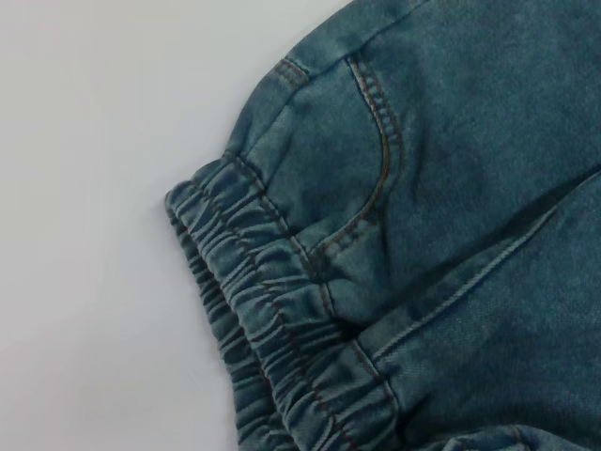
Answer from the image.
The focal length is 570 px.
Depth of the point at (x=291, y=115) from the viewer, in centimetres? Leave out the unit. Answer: 27.6
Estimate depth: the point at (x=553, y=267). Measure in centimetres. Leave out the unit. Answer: 23.7
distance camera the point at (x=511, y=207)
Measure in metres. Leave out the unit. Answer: 0.257
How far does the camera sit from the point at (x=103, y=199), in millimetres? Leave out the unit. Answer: 281
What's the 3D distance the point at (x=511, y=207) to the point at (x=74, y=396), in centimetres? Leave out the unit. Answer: 21.1
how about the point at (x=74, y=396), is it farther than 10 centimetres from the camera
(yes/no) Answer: yes
